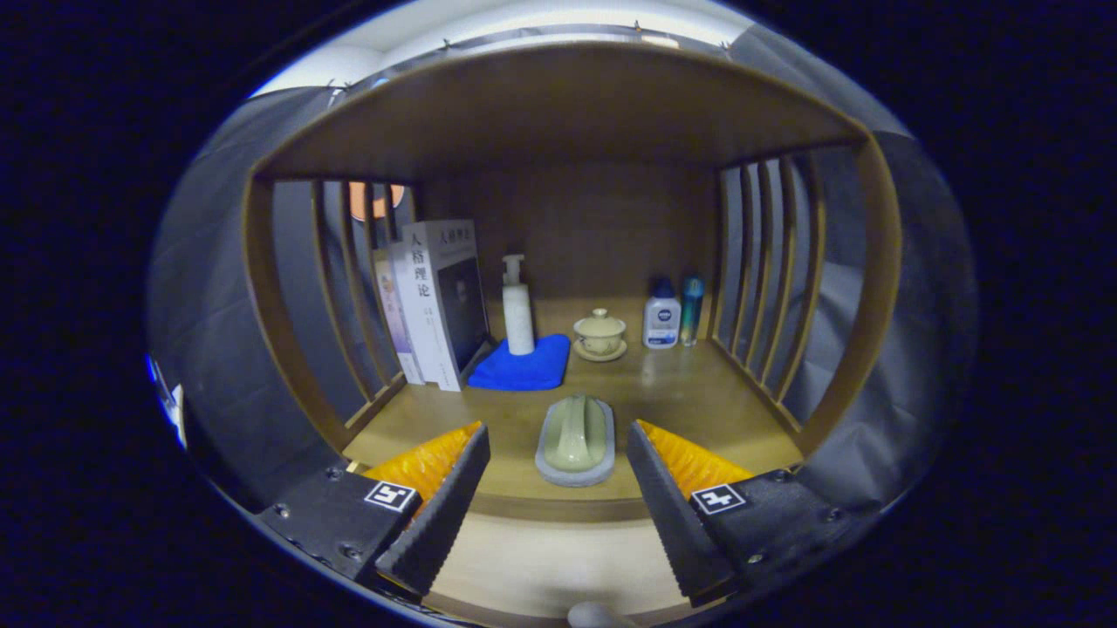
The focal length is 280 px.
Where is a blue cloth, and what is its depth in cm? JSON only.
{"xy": [533, 372], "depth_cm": 38.3}
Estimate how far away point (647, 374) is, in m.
0.388
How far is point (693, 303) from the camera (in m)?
0.431
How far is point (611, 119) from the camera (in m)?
0.194
